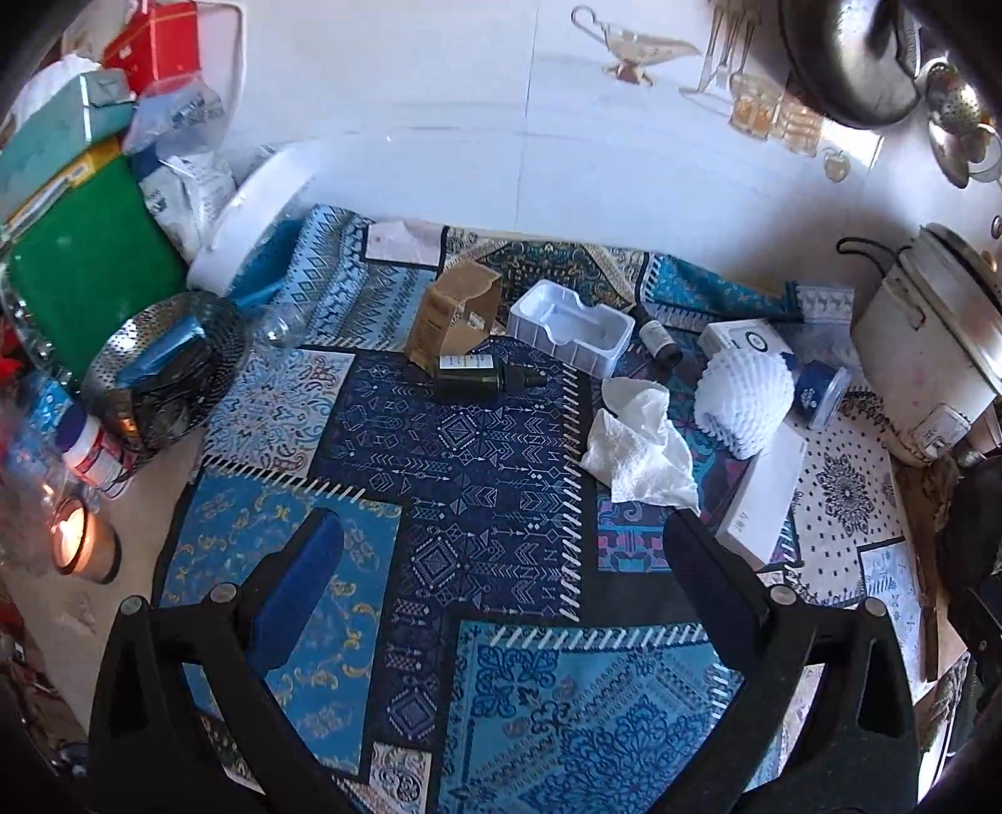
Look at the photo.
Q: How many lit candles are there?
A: Just one.
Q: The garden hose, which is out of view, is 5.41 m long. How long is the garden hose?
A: The garden hose is 5.41 m long.
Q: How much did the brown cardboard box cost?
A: I can't tell its price from the photo.
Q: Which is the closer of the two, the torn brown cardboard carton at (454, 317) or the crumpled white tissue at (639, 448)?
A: The crumpled white tissue.
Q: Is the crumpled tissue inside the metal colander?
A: No, the tissue is lying on the patterned cloth.
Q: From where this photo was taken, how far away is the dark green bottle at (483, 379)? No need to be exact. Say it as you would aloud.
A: Thirty centimetres.
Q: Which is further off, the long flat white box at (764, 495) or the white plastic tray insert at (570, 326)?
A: The white plastic tray insert.
